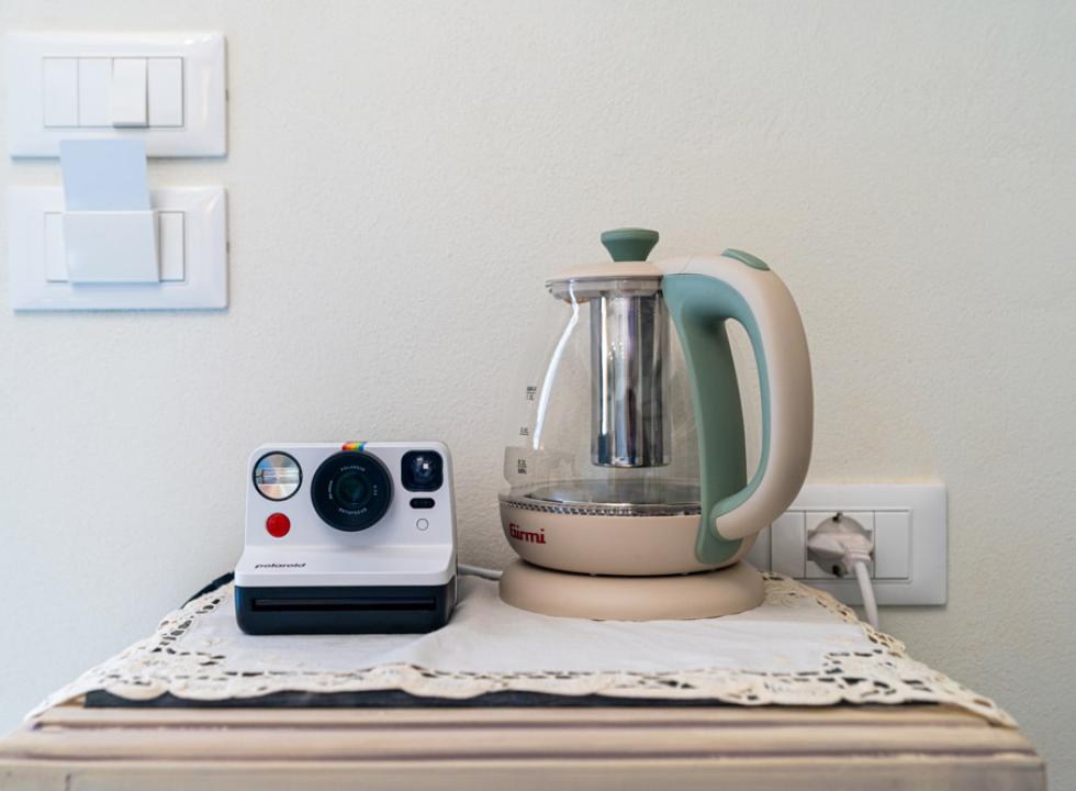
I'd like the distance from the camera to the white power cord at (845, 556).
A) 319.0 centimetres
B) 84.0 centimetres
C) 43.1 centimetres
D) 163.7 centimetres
B
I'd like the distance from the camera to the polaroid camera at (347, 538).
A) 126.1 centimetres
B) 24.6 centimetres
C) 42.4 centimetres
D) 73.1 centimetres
D
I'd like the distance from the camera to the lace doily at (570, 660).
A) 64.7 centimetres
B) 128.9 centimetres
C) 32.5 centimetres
A
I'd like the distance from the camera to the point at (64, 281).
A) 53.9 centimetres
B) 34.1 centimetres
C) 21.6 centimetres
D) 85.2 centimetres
D
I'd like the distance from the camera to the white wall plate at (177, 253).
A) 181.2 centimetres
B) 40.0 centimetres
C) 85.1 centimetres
C
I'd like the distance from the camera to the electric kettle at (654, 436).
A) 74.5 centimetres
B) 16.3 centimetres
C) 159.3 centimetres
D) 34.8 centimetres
A
